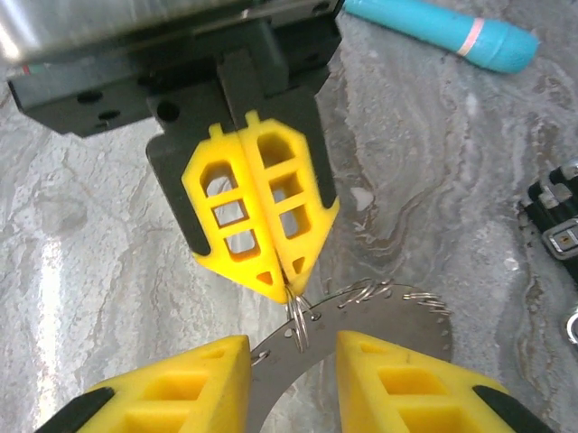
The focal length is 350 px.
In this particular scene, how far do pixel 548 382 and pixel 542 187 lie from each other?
0.15 m

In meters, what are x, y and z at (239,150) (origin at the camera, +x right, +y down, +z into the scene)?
(-0.015, -0.020, 0.104)

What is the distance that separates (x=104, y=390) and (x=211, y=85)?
80 mm

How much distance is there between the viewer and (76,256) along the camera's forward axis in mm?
228

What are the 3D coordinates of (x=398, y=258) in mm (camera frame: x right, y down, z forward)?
(82, 32, 267)

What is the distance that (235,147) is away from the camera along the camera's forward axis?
0.10 metres

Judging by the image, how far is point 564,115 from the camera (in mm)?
378

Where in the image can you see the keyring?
[379, 329]

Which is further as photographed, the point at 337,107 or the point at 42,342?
the point at 337,107

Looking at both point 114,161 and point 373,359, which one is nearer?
point 373,359

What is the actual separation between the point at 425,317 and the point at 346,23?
34.4cm

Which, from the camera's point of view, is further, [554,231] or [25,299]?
[554,231]

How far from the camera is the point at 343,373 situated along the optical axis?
0.269 feet

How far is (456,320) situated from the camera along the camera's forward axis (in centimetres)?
25.2

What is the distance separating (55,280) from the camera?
0.22 m

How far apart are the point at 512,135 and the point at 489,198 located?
0.09m

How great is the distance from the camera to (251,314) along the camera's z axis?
23.1cm

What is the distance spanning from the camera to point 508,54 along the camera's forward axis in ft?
1.17
